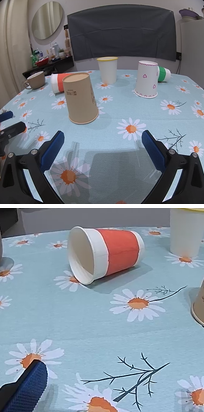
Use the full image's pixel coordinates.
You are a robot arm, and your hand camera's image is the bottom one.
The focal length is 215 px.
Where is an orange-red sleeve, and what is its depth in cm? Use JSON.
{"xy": [107, 254], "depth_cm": 25.3}
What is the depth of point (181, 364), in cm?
17.4
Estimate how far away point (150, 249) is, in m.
0.385
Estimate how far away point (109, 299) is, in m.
0.251
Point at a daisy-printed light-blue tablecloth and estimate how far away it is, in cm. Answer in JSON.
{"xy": [63, 325], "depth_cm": 20.9}
